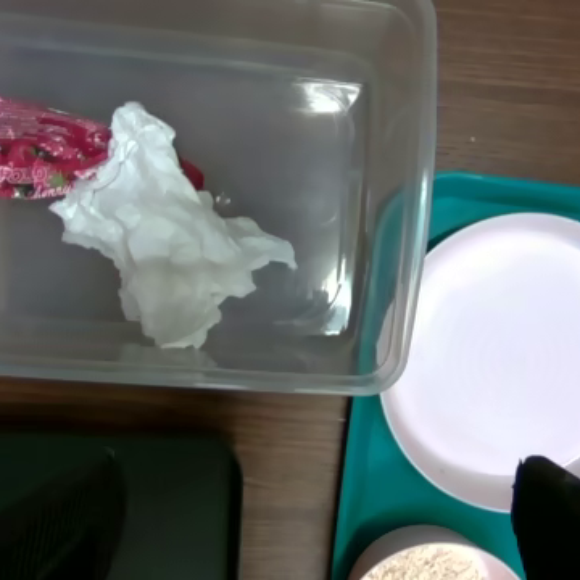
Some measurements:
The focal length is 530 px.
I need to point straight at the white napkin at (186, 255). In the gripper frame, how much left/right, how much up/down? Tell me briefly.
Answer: The gripper should go 73mm to the left and 35mm down.
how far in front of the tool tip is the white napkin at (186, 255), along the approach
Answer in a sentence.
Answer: The along-axis distance from the fingertips to the white napkin at (186, 255) works out to 193mm.
